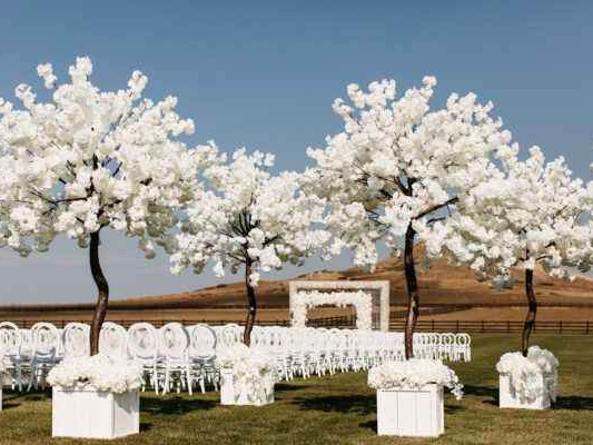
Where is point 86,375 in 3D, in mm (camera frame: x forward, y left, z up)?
(9474, 2495, -1816)

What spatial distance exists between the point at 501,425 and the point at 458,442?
1.87 meters

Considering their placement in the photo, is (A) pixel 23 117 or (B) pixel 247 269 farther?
(B) pixel 247 269

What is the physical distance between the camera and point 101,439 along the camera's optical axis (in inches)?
370

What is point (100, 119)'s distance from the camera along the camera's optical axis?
11.0 m

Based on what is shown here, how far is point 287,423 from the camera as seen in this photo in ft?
36.4

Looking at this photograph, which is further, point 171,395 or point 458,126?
point 171,395

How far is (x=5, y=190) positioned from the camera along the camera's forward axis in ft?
36.0

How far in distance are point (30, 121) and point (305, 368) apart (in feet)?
36.6

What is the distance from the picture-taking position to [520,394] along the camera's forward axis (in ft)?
43.1

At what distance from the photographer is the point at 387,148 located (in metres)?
11.2

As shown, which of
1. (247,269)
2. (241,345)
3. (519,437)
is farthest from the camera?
(247,269)

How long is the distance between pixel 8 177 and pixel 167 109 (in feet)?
8.01

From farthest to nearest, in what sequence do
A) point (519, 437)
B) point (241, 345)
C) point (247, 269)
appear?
point (247, 269)
point (241, 345)
point (519, 437)

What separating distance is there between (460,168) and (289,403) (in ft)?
16.4

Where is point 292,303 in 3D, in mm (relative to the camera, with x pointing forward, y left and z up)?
(35596, 198, -3581)

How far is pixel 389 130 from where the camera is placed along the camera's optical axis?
11.5 m

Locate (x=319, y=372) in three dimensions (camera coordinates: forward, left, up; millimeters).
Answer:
(20951, -610, -3908)

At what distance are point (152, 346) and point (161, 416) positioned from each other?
11.2 feet

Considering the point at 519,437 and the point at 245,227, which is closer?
the point at 519,437

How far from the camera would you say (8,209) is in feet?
48.0

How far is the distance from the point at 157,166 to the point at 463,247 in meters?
4.25

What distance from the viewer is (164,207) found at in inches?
455
